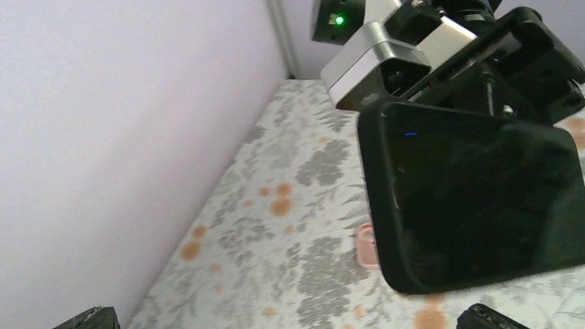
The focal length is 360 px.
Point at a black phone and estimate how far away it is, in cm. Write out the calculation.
Position in the image: (480, 214)
Edges: (464, 111), (493, 282)
Size in pixels = sqrt((493 - 464)^2 + (282 - 111)^2) = 173 px
Actual size: about 6.9 cm
Depth = focal length * actual size / size in pixels = 360 * 6.9 / 173 = 14.4 cm
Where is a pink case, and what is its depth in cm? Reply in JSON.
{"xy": [366, 252], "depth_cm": 54.0}
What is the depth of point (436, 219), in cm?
12.5
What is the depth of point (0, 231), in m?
0.40
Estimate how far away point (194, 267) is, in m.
0.62
